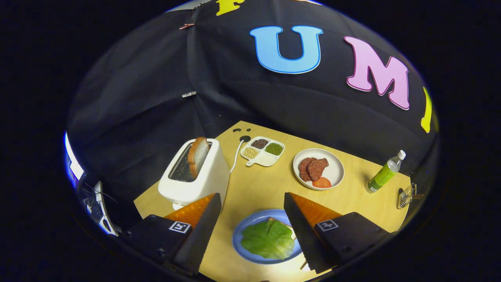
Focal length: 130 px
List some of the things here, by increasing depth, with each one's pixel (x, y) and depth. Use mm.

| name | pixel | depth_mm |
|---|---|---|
| white toaster | [177, 184] | 230 |
| bread slice | [199, 150] | 274 |
| orange tomato slice | [323, 182] | 381 |
| brown meat patty | [304, 175] | 407 |
| brown meat patty | [315, 169] | 408 |
| white divided dish | [335, 172] | 415 |
| white divided dish | [263, 158] | 495 |

